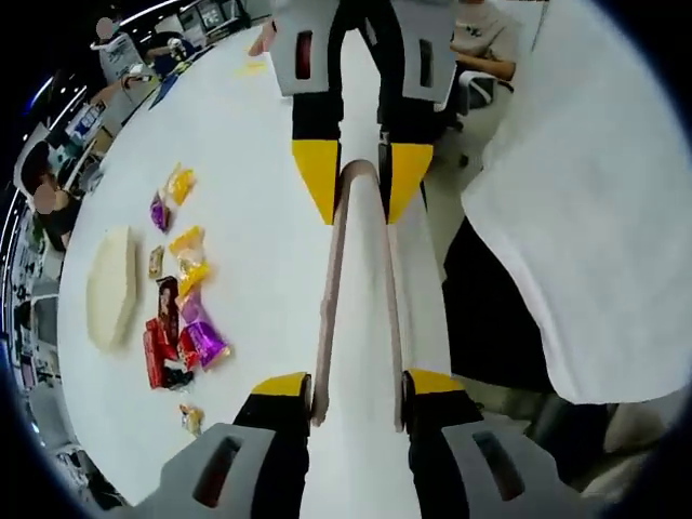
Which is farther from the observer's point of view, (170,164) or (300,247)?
(170,164)

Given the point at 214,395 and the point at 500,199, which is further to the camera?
the point at 214,395

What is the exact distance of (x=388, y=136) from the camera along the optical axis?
0.308 ft

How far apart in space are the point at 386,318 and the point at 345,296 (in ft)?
0.13

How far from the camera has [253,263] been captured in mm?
209

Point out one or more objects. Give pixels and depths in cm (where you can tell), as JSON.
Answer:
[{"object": "shallow pale container", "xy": [111, 285]}, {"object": "white table", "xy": [270, 131], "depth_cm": 26.9}]

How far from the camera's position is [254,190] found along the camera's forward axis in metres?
0.24

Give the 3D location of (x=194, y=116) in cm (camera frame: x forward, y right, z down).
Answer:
(33.6, -35.3, -33.3)

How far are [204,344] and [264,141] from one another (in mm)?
260

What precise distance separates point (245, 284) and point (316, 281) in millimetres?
71

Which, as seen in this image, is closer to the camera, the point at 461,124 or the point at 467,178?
the point at 467,178

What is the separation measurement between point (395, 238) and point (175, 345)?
0.838 ft

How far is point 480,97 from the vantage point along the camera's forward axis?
75.5cm

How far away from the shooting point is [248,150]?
26.1 centimetres

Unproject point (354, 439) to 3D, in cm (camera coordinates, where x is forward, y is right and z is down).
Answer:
(15.3, 0.2, 14.7)

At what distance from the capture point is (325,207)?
111mm

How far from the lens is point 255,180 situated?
0.792ft

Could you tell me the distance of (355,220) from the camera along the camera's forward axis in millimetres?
213
